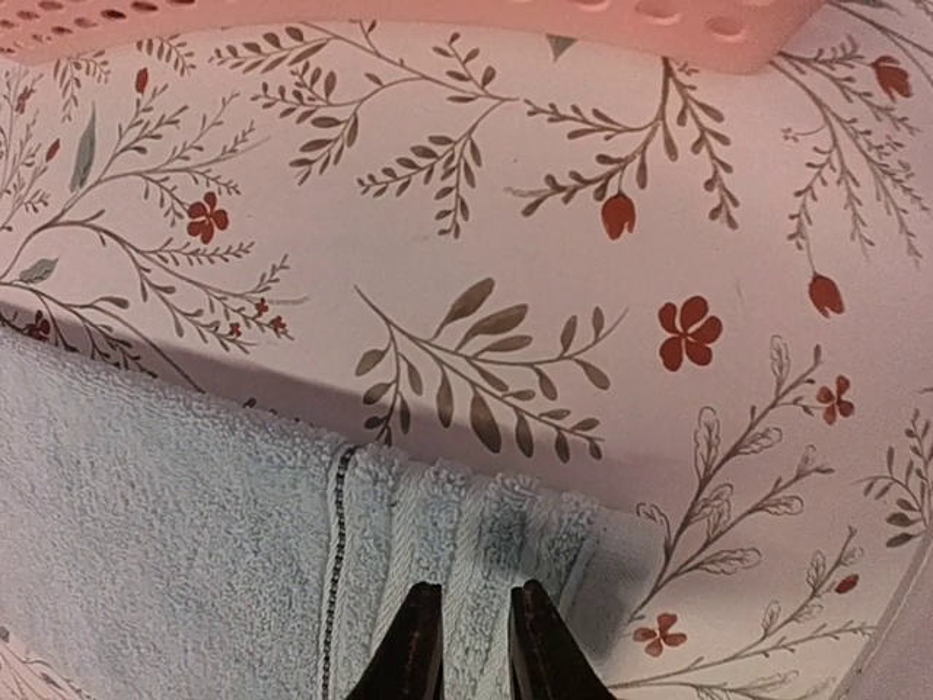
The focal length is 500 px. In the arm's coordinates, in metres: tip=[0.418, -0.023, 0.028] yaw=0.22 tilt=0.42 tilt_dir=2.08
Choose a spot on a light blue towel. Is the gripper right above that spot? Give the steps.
Light blue towel: at (201, 547)
Where the gripper would land: (482, 572)
Offset right in the picture ≈ -0.080 m
Offset up in the picture ≈ -0.004 m
Picture right, in the arm's axes = (cos(yaw), sin(yaw)) = (cos(0.22), sin(0.22)) = (0.976, 0.218)
Picture up, in the arm's axes = (-sin(yaw), cos(yaw)) = (-0.218, 0.976)
Move = offset right × picture right + offset up × picture up = -0.080 × (0.976, 0.218) + (-0.004) × (-0.218, 0.976) = (-0.077, -0.021) m
New position = tip + move = (0.418, -0.023) + (-0.077, -0.021) = (0.341, -0.044) m
Distance to move = √((-0.077)² + (-0.021)²) = 0.080 m
Lined up (within 0.02 m)? 0.080 ≥ 0.02, so no
